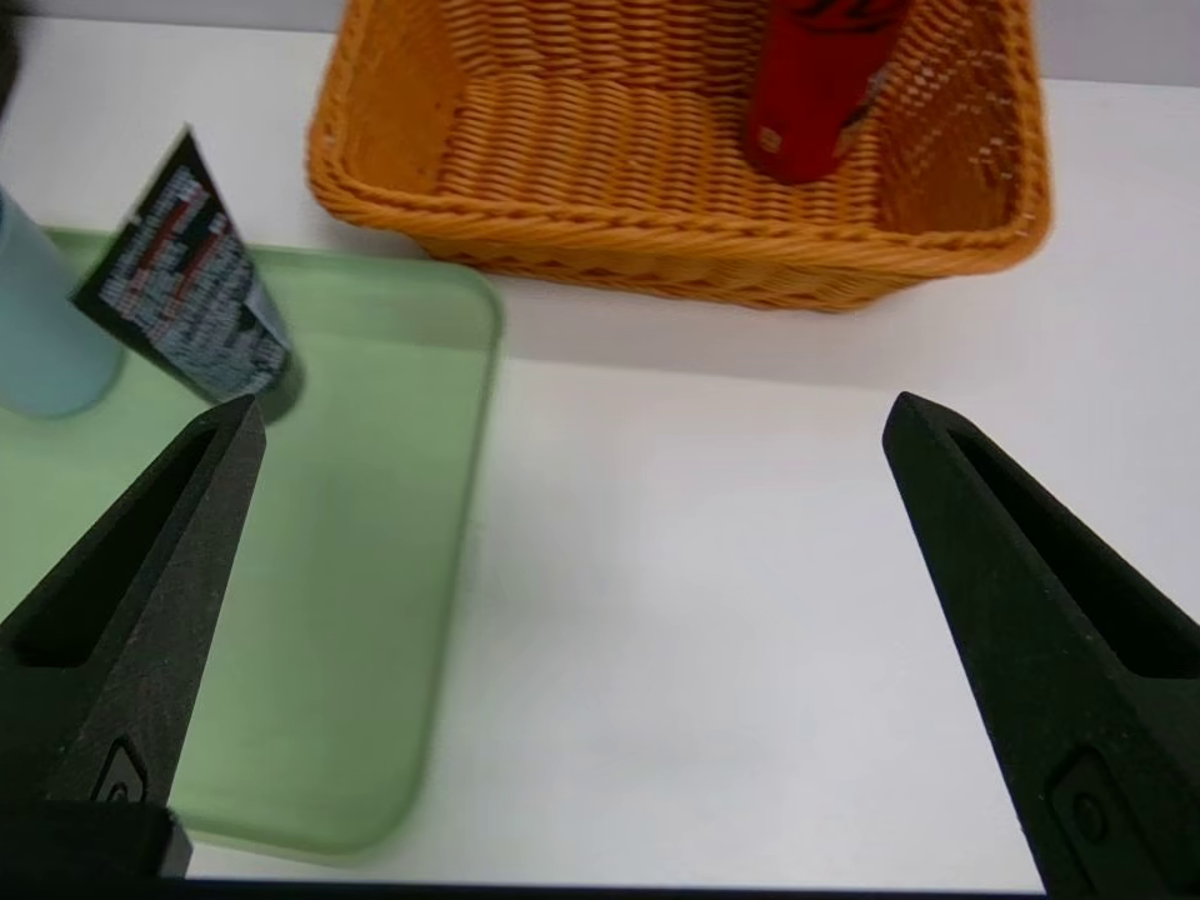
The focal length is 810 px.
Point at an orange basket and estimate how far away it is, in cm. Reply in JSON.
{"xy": [645, 238], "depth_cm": 31.2}
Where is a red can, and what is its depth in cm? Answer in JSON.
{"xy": [814, 88], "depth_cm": 35.1}
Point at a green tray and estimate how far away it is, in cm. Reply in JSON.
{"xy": [9, 564], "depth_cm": 36.3}
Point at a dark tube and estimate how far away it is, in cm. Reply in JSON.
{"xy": [195, 294], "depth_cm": 30.7}
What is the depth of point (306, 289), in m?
0.413
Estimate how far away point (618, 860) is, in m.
0.305
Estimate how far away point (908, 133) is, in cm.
39.1
